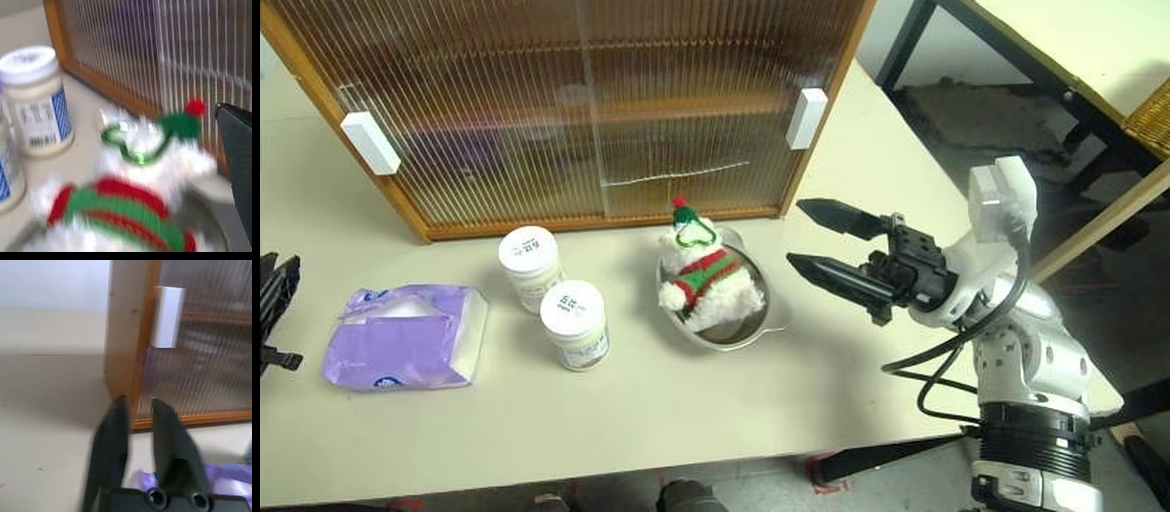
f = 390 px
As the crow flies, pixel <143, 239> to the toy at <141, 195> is one inch.
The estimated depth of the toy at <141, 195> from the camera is nine inches.
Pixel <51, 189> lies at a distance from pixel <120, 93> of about seven inches.
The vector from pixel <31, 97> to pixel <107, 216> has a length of six inches.
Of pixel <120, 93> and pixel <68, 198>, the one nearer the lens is pixel <68, 198>.
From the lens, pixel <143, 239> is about eight inches away.
